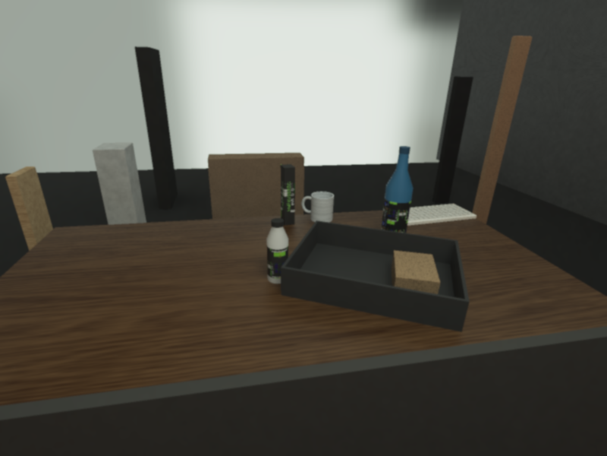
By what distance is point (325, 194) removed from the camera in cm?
128.3

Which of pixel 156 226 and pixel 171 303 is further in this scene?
pixel 156 226

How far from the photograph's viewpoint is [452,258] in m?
0.96

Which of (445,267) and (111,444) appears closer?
(111,444)

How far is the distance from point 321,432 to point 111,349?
42.9 cm

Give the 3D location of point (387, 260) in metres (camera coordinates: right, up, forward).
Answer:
(0.237, -0.091, 1.005)

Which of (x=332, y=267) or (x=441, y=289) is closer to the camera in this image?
(x=441, y=289)

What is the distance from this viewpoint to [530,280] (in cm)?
92.9

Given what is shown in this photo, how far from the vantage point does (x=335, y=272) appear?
3.076ft

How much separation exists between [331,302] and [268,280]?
179 mm

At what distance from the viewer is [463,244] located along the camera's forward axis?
111.7 centimetres

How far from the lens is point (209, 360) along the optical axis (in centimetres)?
64.8

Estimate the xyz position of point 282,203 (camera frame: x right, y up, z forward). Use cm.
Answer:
(-7.1, 8.4, 121.0)

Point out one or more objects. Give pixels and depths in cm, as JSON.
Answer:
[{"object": "box", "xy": [287, 194], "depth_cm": 118.2}, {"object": "bottle", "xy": [398, 195], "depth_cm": 100.3}, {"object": "mug", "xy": [320, 206], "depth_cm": 122.5}, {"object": "keyboard", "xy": [438, 214], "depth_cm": 130.2}]

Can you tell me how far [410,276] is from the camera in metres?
0.82

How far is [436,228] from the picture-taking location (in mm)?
1229

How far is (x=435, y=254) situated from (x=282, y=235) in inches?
17.62

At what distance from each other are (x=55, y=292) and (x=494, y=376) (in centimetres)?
91.5
